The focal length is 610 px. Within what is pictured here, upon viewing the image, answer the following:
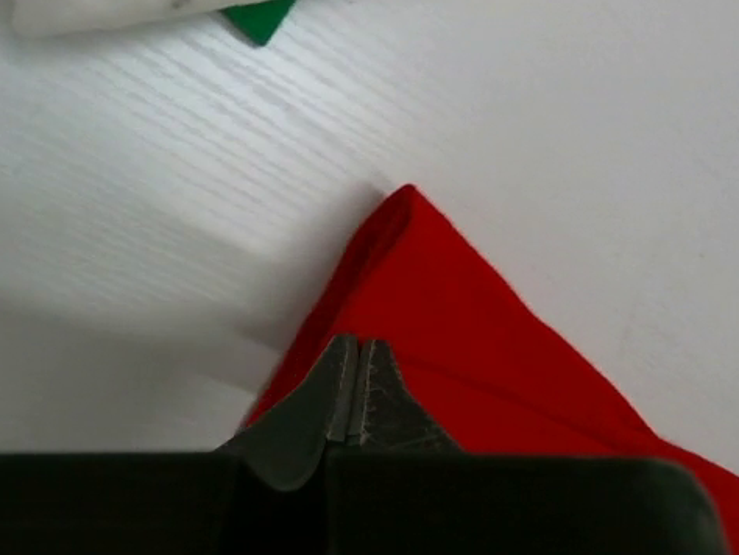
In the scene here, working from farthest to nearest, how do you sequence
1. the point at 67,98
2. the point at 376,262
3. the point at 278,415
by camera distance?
the point at 376,262 → the point at 67,98 → the point at 278,415

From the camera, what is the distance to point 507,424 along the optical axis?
0.252 m

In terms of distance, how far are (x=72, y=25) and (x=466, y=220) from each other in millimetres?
136

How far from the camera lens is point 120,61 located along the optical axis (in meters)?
0.161

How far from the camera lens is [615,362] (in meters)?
0.274

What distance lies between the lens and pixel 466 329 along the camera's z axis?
0.766 ft

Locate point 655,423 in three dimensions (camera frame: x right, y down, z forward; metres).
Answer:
(0.142, 0.072, 0.298)

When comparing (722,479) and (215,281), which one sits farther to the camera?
(722,479)

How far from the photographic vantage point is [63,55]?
0.507ft

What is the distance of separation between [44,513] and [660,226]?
27.9 cm

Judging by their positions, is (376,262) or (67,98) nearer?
(67,98)

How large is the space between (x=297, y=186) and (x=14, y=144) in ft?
0.247

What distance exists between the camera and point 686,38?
24.8 centimetres

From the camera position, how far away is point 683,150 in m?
0.263

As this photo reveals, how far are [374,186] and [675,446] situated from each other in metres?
0.221

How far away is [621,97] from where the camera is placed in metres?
0.240

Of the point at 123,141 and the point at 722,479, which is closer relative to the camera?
the point at 123,141

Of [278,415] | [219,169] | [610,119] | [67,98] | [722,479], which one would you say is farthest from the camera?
[722,479]

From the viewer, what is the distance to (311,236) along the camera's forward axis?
0.640 feet

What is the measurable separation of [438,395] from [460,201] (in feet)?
0.243

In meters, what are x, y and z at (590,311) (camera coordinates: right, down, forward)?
(0.094, 0.014, 0.259)

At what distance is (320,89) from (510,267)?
100mm

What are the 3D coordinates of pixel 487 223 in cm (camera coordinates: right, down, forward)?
(4.3, -2.0, 22.4)
